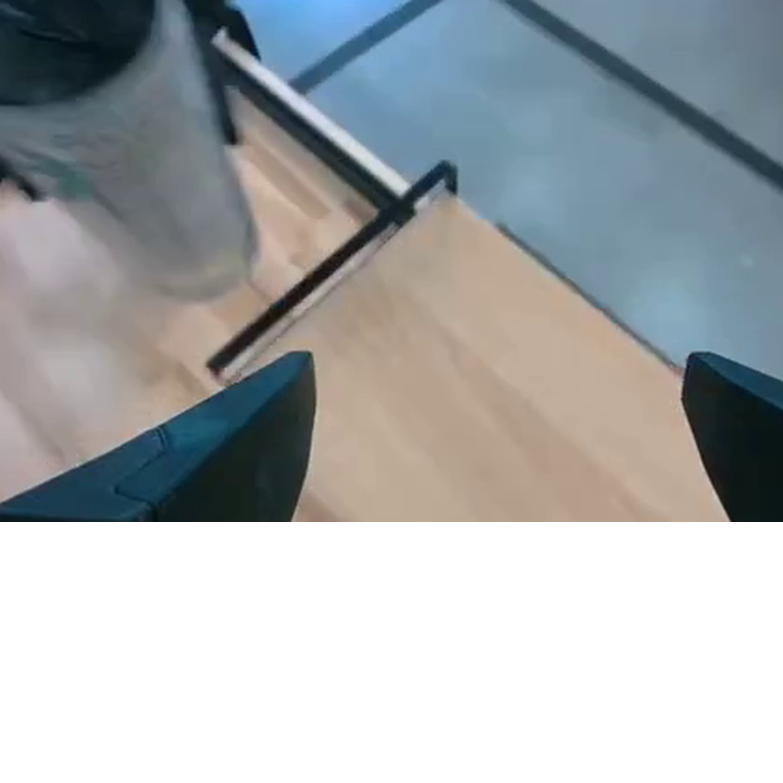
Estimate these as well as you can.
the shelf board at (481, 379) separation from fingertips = 27.1 cm
